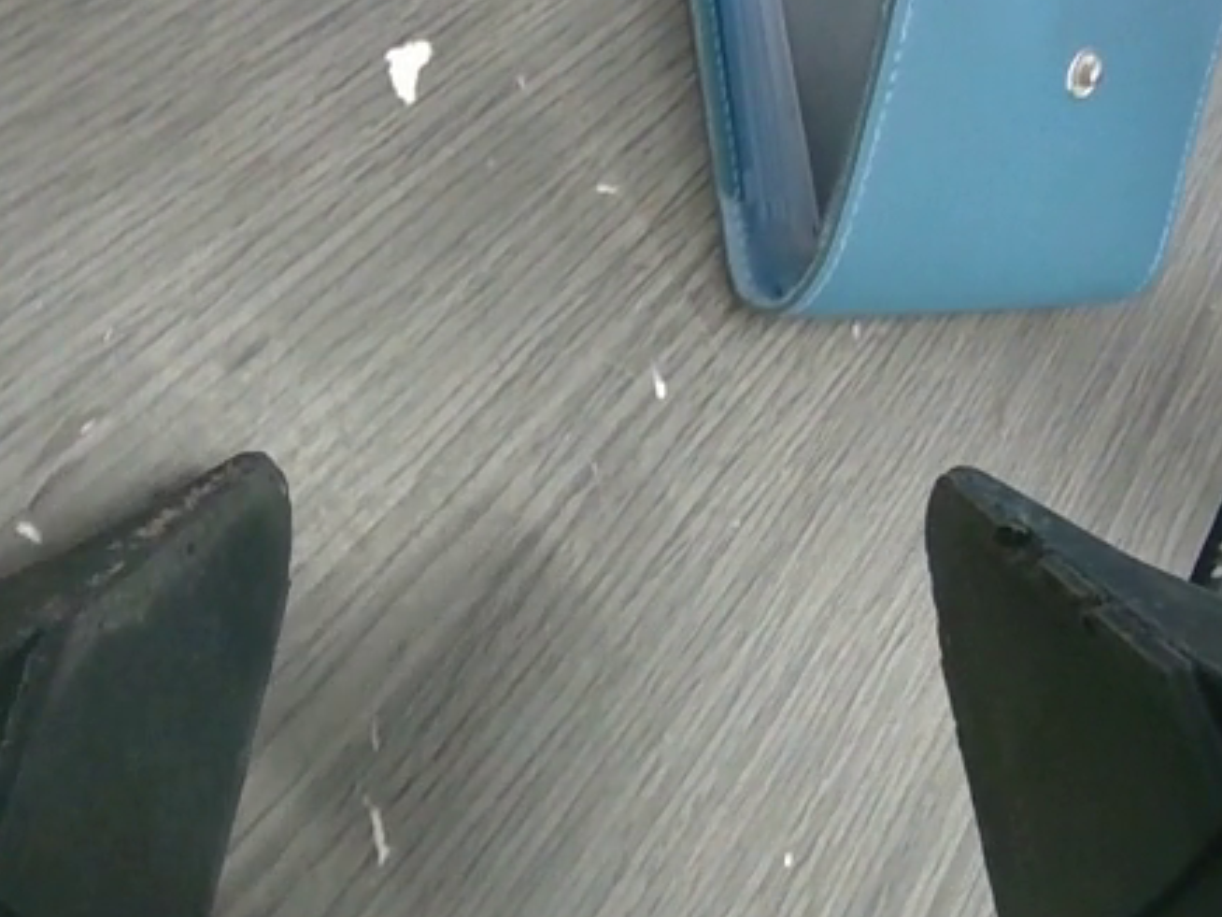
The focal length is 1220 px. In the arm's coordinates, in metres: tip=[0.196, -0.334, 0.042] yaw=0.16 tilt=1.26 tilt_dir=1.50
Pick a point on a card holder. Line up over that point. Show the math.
Card holder: at (959, 35)
Going straight down, the gripper lands at: (487, 520)
Error right in the image ≈ 0.052 m
Error up in the image ≈ 0.073 m
Image right, in the arm's axes = (cos(yaw), sin(yaw)) = (cos(0.16), sin(0.16)) = (0.987, 0.159)
Image up, in the arm's axes = (-sin(yaw), cos(yaw)) = (-0.159, 0.987)
Move = error right × image right + error up × image up = 0.052 × (0.987, 0.159) + 0.073 × (-0.159, 0.987) = (0.040, 0.080) m
New position = tip + move = (0.196, -0.334) + (0.040, 0.080) = (0.236, -0.254) m
Distance to move = √(0.040² + 0.080²) = 0.089 m
Lined up before the move (within 0.02 m)? 0.089 ≥ 0.02, so no
